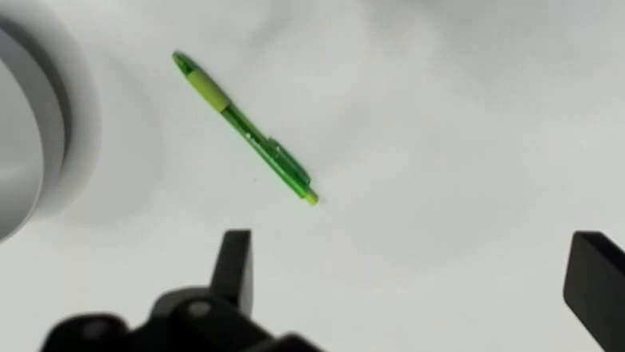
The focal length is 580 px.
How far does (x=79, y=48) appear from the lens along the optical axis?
0.40 meters

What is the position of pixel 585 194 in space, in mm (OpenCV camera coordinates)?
(177, 12, 384)

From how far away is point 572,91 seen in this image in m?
0.36

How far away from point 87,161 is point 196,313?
357mm

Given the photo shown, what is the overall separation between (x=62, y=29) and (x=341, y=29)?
0.633 feet

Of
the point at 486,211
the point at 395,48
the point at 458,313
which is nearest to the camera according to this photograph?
the point at 395,48

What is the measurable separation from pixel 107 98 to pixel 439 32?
9.15 inches

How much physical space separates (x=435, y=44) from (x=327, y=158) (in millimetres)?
103

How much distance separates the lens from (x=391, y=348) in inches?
17.85

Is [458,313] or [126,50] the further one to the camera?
[458,313]

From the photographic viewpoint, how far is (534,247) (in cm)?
40.3

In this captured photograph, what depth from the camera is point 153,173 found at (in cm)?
43.0

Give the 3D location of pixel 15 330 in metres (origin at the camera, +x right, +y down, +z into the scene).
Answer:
(-0.266, 0.138, 0.515)

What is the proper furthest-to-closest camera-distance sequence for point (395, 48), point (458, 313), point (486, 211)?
point (458, 313), point (486, 211), point (395, 48)

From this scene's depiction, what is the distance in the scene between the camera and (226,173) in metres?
0.42

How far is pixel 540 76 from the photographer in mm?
361

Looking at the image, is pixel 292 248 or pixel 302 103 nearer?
pixel 302 103

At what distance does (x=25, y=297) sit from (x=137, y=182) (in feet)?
0.55

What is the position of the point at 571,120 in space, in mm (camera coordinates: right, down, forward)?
(161, -34, 368)

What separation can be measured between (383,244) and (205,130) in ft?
0.49

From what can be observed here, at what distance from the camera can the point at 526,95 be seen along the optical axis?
0.37 metres

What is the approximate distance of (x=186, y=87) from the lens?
399mm
